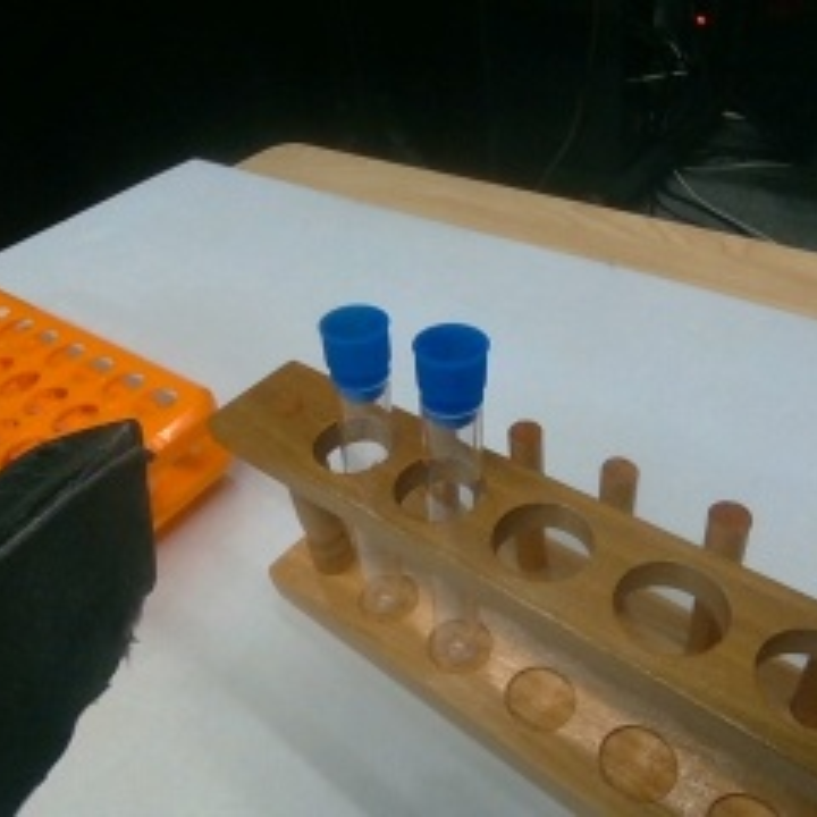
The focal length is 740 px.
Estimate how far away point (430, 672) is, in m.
0.22
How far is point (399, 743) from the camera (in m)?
0.22
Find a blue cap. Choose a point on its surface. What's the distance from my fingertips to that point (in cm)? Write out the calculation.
Where the fingertips would meet: pixel (493, 450), depth ~ 11.2 cm
Blue cap: pixel (352, 325), depth ~ 17.0 cm
Forward = object depth - fingertip depth = 17.0 - 11.2 = 5.8 cm
Right of the fingertips ~ -2.8 cm
Down from the fingertips ~ -2.5 cm
Straight-line distance = sqrt(forward**2 + right**2 + down**2) = sqrt(5.8**2 + (-2.8)**2 + (-2.5)**2) = 6.9 cm
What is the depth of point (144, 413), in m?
0.29
